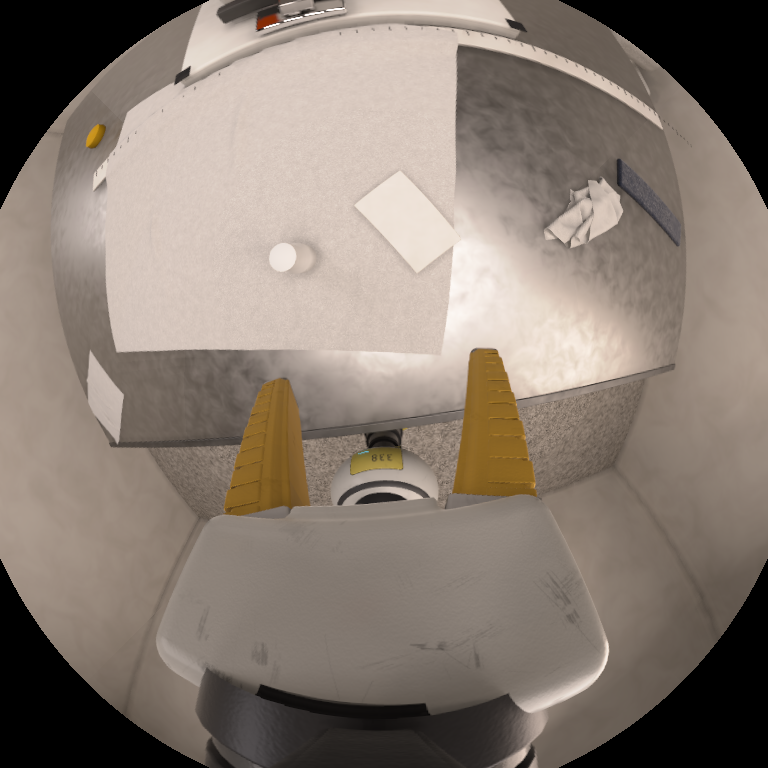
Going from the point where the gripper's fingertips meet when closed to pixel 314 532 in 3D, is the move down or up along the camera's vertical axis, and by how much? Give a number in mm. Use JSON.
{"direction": "down", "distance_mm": 32}

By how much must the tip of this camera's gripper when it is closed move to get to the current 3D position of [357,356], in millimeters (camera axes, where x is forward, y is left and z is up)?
(469, 64, 67)

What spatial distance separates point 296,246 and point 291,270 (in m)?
0.050

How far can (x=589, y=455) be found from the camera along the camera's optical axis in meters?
1.920

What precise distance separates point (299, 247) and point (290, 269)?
59 millimetres

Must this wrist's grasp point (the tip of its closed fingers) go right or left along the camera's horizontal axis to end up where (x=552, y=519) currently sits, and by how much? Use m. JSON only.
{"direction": "right", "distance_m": 0.037}

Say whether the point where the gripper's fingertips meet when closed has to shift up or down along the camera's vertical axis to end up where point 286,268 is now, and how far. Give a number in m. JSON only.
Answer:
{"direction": "up", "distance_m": 0.214}

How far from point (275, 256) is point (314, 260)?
0.128 m

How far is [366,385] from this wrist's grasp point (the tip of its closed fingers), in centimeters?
50.7

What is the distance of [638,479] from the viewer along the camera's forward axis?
62.93 inches

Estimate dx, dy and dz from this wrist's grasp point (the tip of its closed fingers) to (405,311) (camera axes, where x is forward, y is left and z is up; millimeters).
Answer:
(419, -54, 171)

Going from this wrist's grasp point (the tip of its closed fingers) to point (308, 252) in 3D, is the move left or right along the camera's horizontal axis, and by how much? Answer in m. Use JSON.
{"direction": "left", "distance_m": 0.157}

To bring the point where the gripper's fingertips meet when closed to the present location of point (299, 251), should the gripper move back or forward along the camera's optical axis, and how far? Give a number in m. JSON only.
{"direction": "forward", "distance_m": 0.260}

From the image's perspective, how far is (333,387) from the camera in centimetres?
67.5

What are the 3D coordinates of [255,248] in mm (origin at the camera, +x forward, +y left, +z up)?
(506, 314, 331)

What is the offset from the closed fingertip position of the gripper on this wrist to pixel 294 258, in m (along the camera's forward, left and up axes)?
(0.242, 0.162, 0.230)

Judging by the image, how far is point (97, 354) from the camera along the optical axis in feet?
1.943

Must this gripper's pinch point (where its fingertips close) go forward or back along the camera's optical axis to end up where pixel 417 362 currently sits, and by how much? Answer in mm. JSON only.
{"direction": "forward", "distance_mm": 478}

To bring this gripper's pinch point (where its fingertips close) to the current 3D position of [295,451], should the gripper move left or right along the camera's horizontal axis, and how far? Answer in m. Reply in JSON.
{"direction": "left", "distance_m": 0.037}

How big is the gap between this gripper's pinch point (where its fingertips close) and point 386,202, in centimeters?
50.2
